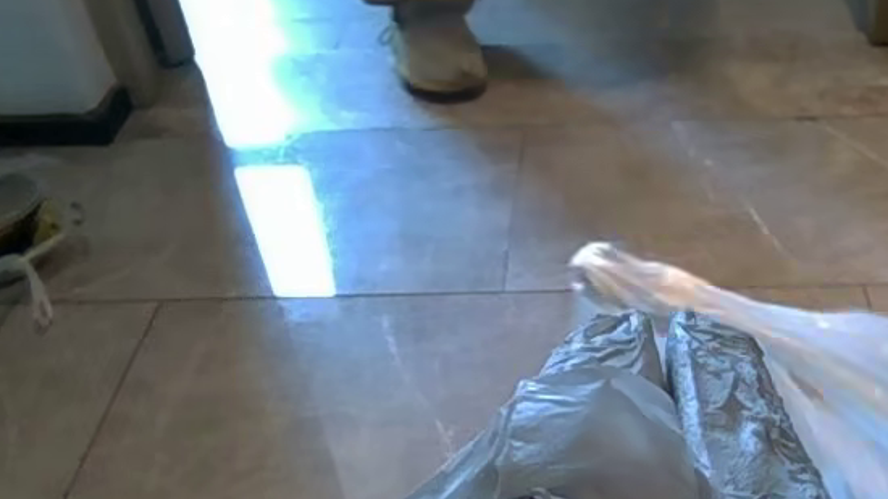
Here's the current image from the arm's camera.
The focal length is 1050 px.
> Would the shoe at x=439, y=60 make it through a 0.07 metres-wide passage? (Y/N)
N
